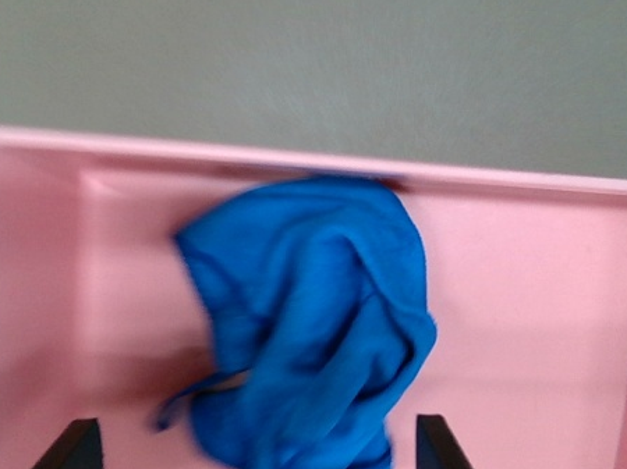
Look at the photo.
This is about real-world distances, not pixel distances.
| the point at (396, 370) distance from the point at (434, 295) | 2.2 in. |
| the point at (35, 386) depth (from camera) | 9.0 in. |
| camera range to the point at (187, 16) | 10.3 in. |
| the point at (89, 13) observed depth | 10.2 in. |
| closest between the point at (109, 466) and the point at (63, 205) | The point at (63, 205). |
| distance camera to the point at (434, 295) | 11.5 in. |
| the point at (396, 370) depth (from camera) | 9.9 in. |
